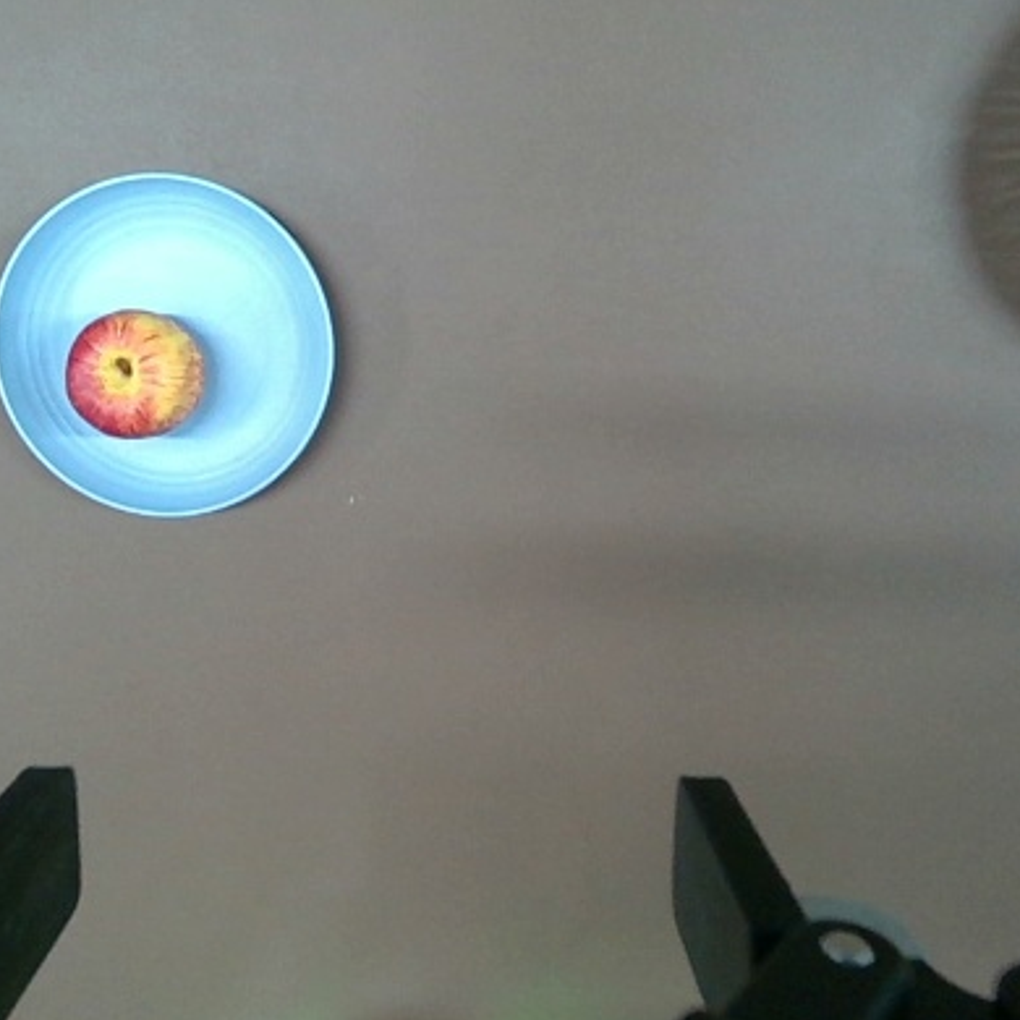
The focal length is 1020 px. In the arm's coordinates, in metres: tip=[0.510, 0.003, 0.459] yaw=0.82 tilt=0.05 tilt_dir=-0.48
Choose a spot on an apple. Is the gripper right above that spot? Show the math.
Apple: at (134, 362)
Where the gripper would land: (416, 449)
Offset right in the image ≈ -0.151 m
Offset up in the image ≈ 0.060 m
Image right, in the arm's axes = (cos(yaw), sin(yaw)) = (cos(0.82), sin(0.82)) = (0.682, 0.731)
Image up, in the arm's axes = (-sin(yaw), cos(yaw)) = (-0.731, 0.682)
Move = offset right × image right + offset up × image up = -0.151 × (0.682, 0.731) + 0.060 × (-0.731, 0.682) = (-0.147, -0.069) m
New position = tip + move = (0.510, 0.003) + (-0.147, -0.069) = (0.363, -0.066) m
Length of the move = √((-0.147)² + (-0.069)²) = 0.162 m
Lined up (within 0.02 m)? 0.162 ≥ 0.02, so no
